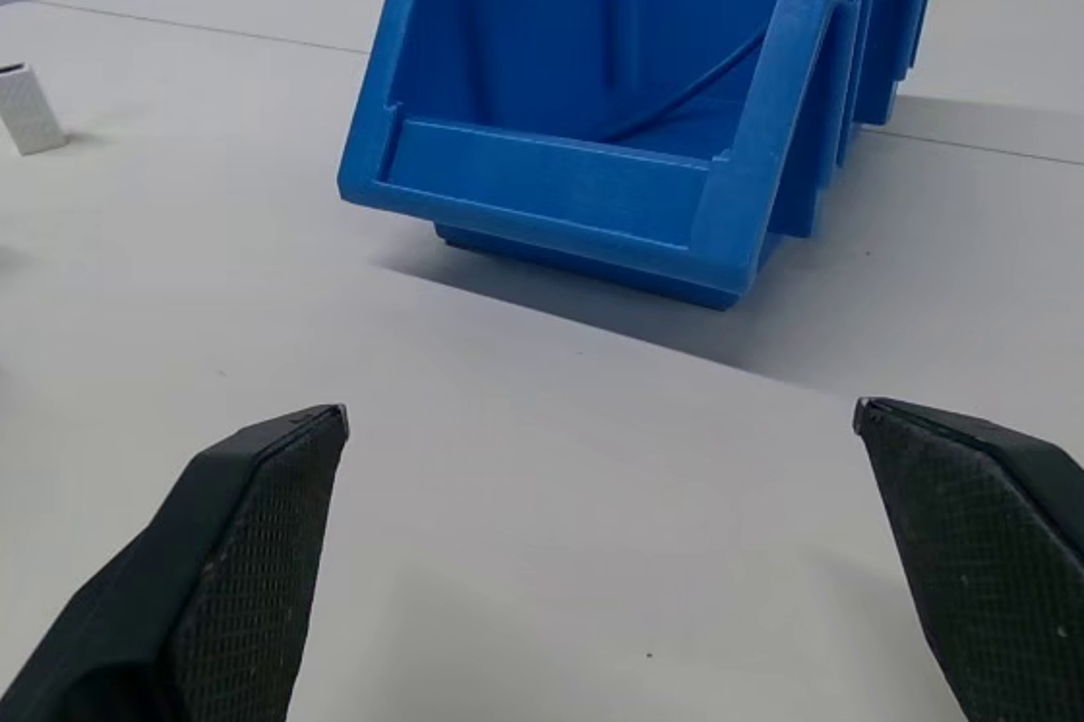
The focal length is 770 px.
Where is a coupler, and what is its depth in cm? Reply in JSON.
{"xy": [26, 109], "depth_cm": 33.1}
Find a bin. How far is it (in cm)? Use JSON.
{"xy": [662, 76], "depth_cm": 30.7}
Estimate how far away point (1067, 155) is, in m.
0.256
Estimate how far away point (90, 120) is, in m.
0.366
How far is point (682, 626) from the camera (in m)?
0.130
